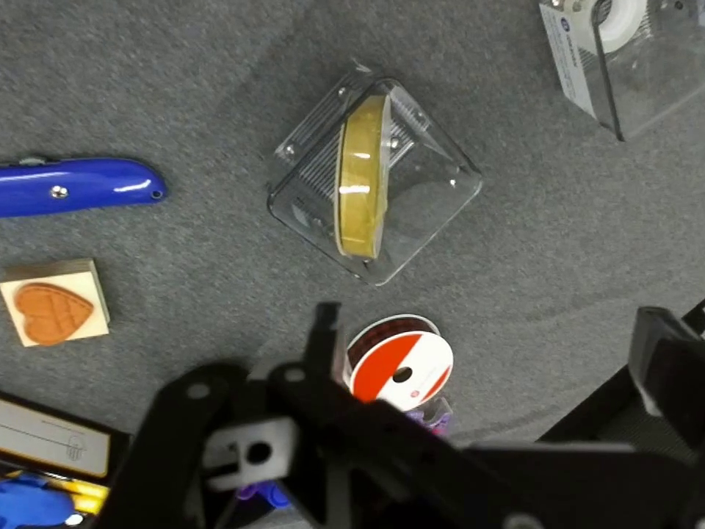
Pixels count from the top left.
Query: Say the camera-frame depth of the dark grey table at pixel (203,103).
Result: 34.6 cm.
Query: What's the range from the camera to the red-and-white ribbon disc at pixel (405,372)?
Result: 50.1 cm.
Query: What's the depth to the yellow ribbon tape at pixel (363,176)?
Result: 29.1 cm.
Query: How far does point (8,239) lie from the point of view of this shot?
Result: 35.8 cm.
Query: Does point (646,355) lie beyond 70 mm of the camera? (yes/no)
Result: Yes.
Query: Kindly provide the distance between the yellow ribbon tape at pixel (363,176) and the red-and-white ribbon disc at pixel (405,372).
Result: 26.1 cm.
